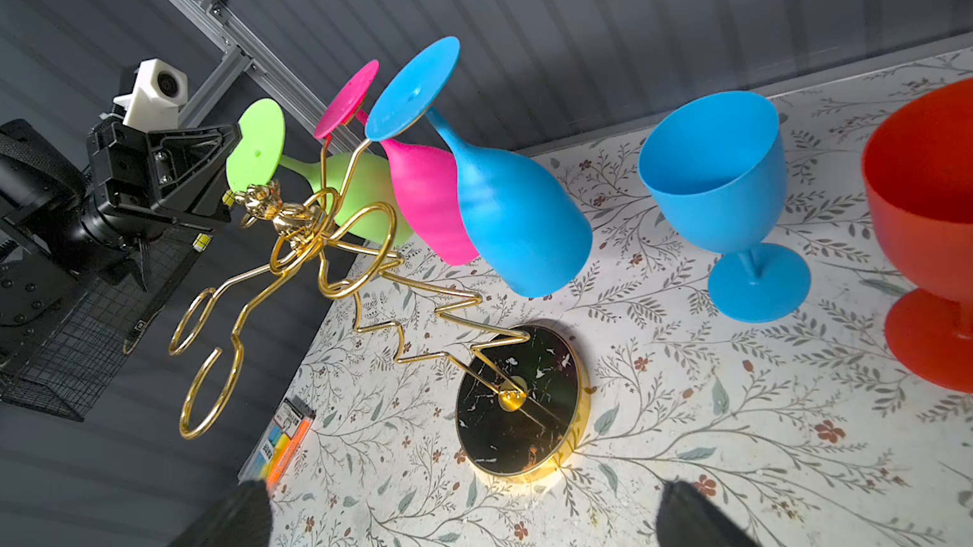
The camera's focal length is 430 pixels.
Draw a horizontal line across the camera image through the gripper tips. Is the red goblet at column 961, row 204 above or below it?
Above
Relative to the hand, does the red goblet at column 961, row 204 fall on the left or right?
Right
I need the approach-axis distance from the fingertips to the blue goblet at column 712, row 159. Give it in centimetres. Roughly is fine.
About 26 centimetres
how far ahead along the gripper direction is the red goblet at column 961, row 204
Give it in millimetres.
About 155 millimetres
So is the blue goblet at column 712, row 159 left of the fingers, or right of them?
Right
